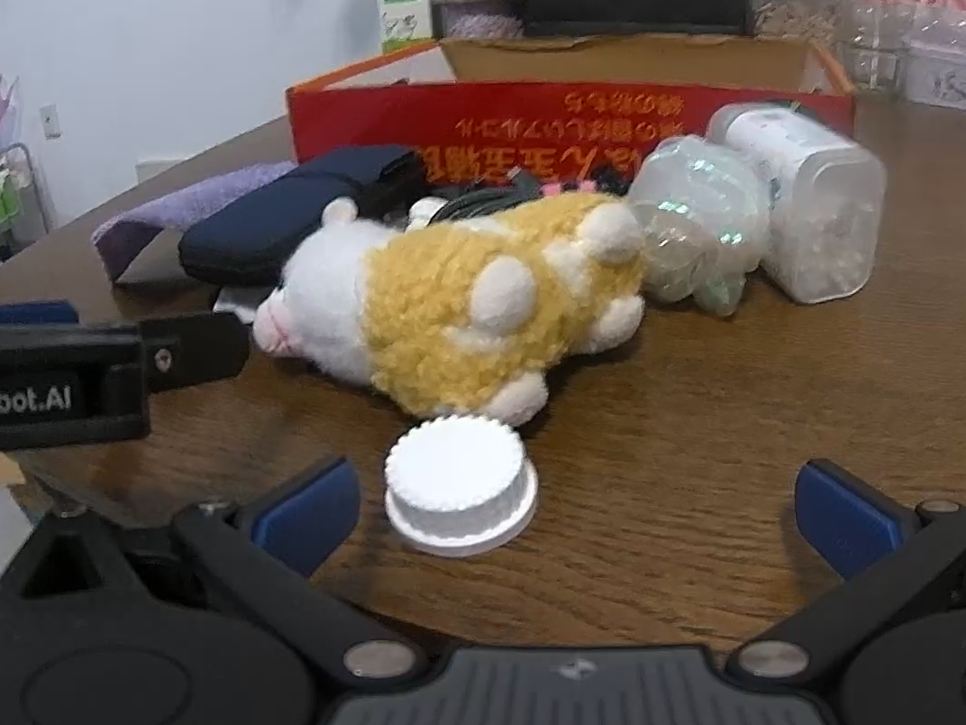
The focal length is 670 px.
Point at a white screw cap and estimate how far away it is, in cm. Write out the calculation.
Position in the image: (460, 477)
Endpoints: (387, 486), (536, 486)
Size in pixels = 536 − 387 = 149 px
True size ≈ 3.9 cm
Distance = focal length × true size ÷ size in pixels = 670 × 3.9 ÷ 149 = 17.5 cm
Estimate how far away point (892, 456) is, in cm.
18.8
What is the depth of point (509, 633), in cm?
14.3
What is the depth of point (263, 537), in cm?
8.9
